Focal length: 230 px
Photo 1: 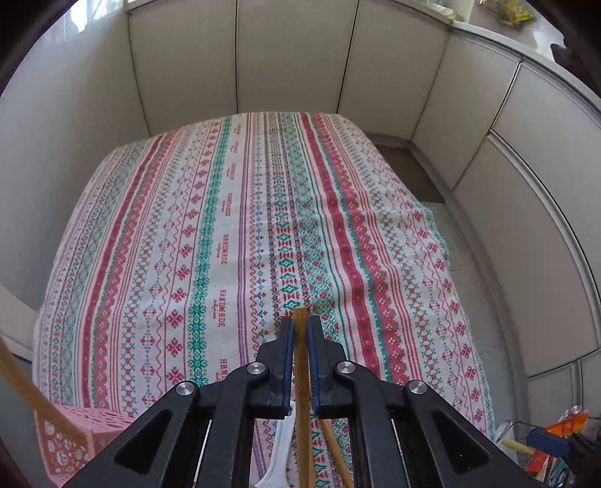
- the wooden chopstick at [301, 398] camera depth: 11.6 cm.
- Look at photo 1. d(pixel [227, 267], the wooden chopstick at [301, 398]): 16.3 cm.
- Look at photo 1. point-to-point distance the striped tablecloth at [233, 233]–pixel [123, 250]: 15.5 cm.
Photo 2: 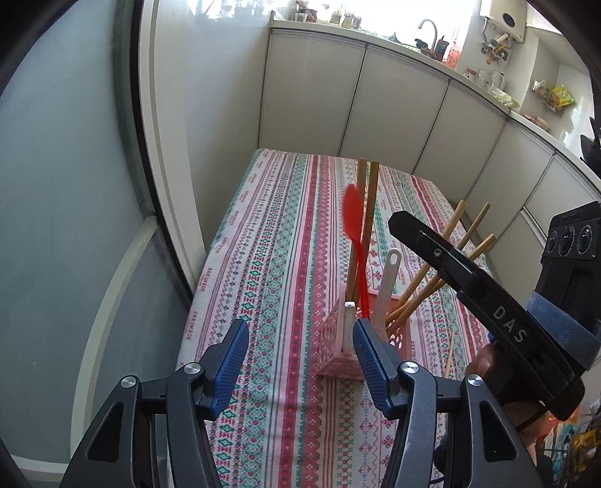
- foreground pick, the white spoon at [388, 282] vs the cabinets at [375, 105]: The white spoon.
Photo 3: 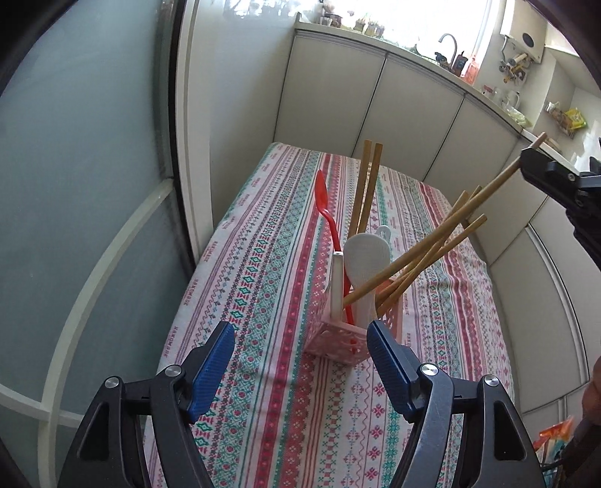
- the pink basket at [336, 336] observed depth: 21.1 cm.
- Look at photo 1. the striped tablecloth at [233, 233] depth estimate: 26.2 cm.
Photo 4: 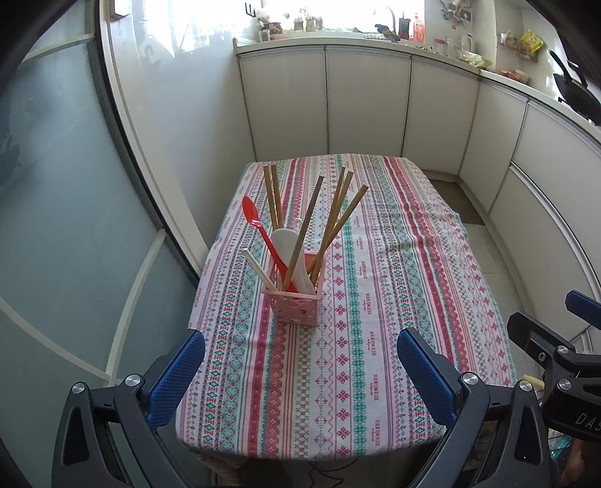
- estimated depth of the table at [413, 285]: 39.7 cm.
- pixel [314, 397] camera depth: 29.1 cm.
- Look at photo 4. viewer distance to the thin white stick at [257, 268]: 27.0 cm.
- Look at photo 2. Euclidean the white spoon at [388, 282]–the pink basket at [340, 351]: 8.2 cm.
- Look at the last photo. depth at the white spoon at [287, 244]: 30.8 cm.
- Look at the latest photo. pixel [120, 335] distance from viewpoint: 22.7 cm.
